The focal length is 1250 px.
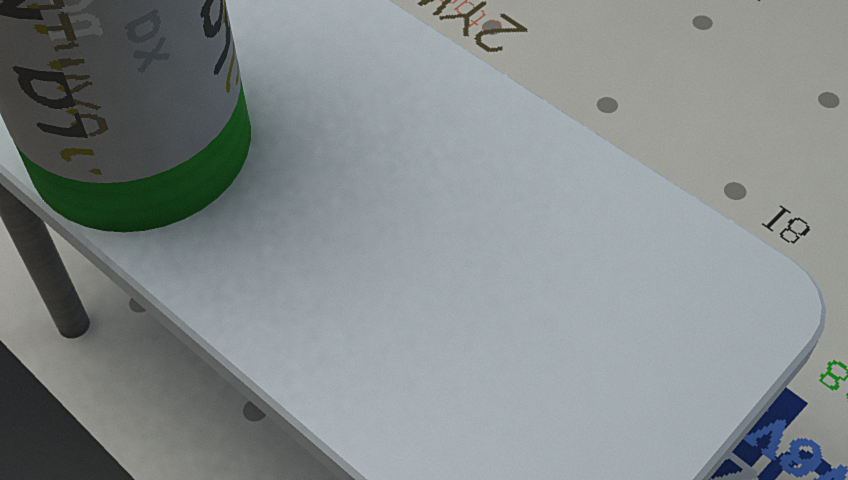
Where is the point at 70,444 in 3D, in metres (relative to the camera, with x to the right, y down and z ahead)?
(-0.088, 0.051, 0.312)

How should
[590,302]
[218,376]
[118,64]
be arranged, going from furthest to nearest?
[218,376] > [590,302] > [118,64]

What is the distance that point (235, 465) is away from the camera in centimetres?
30.8

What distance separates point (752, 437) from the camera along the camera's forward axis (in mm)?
310

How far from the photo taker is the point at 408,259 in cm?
22.5

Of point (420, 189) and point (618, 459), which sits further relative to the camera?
point (420, 189)

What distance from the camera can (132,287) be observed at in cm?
22.4

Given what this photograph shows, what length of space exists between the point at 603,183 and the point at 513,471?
61 millimetres

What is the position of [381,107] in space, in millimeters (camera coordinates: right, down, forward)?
(-8, -26, 245)

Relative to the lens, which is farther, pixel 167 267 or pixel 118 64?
pixel 167 267

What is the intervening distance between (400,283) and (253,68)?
0.060 m

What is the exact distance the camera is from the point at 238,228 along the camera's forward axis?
229 millimetres

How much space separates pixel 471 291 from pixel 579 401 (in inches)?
1.10

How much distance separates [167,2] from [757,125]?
0.729 feet

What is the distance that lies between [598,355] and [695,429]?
0.067ft

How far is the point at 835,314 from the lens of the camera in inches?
12.97

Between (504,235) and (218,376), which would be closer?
(504,235)

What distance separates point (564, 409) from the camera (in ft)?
0.679

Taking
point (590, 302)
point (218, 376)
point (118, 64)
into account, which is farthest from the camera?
point (218, 376)

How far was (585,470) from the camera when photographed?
0.658 feet

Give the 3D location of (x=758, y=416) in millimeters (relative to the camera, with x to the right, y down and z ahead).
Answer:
(56, 30, 210)

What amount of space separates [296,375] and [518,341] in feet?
0.126

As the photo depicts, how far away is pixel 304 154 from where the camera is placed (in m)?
0.239
